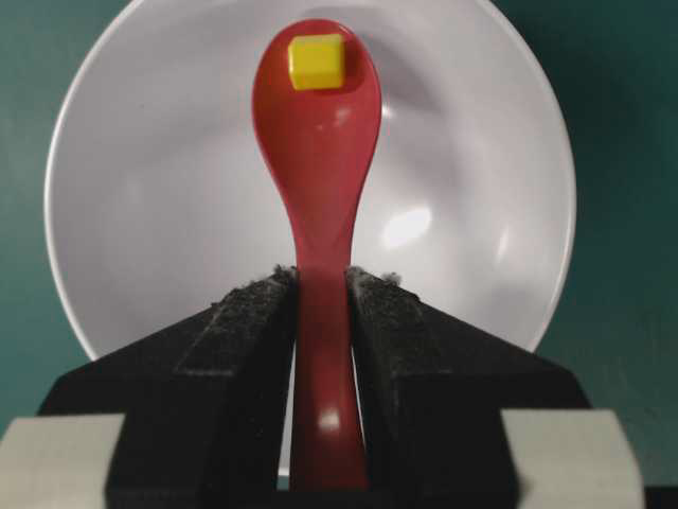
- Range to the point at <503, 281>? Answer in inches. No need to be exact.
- ~8 inches
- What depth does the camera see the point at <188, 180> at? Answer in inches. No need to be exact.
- ~10 inches
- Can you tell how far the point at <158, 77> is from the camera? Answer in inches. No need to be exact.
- ~9 inches
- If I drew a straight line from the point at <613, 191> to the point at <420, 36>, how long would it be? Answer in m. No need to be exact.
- ~0.09 meters
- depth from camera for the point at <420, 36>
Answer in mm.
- ~211 millimeters
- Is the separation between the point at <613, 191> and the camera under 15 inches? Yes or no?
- yes
